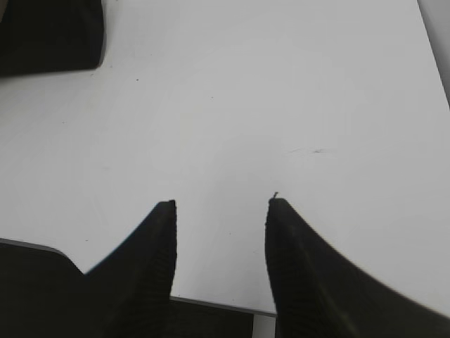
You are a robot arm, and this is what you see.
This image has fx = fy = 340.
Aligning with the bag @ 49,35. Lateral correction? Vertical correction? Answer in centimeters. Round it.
The planar move that aligns the end effector with the bag @ 49,35 is 18 centimetres to the left and 4 centimetres up.
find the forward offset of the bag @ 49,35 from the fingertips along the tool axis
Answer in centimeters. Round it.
The approach depth from the fingertips to the bag @ 49,35 is about 29 centimetres.
